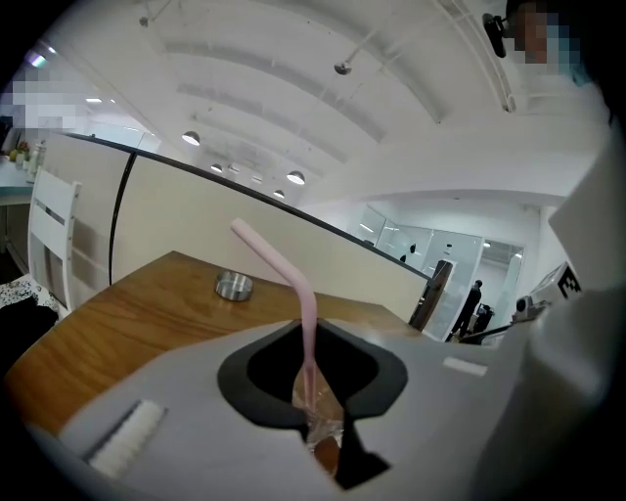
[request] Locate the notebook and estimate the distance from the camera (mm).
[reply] no notebook visible
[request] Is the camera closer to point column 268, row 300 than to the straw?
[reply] no
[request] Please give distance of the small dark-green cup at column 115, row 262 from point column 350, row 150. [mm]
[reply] not found
